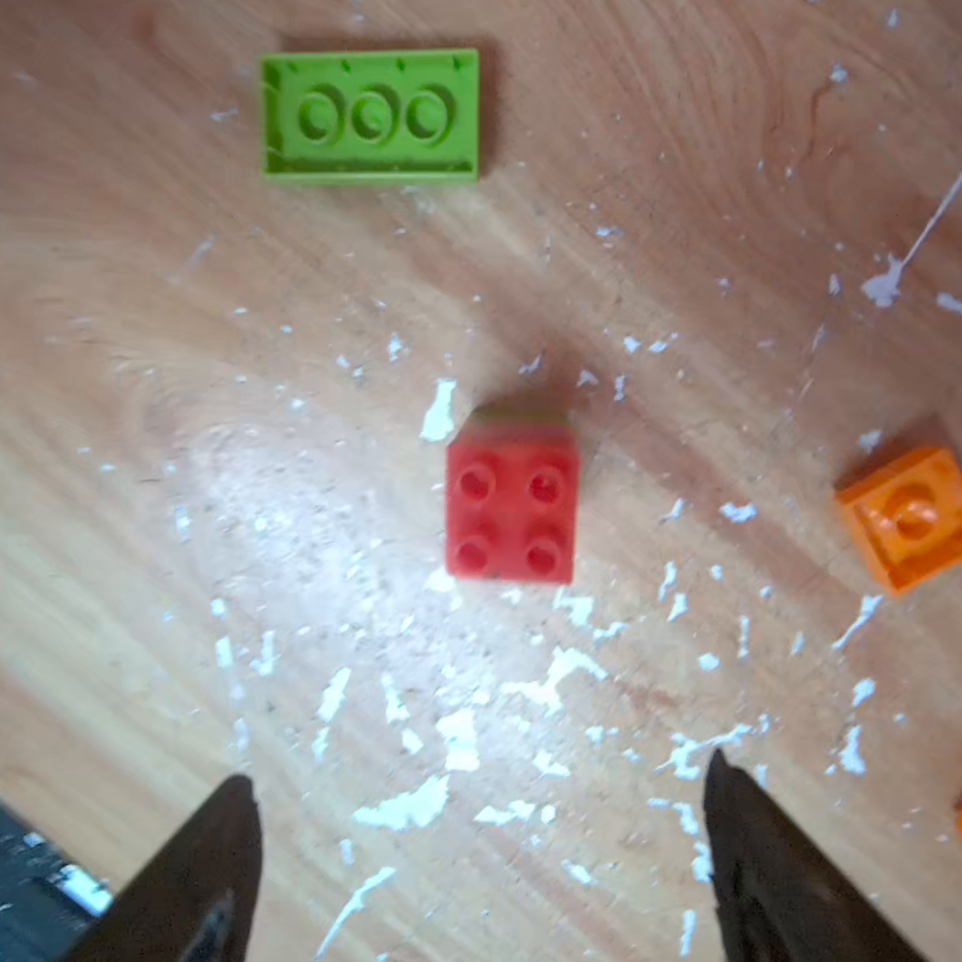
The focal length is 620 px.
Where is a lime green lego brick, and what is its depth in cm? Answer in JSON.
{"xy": [365, 115], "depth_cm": 18.4}
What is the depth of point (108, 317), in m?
0.210
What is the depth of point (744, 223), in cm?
18.7
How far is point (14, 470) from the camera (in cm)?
22.2
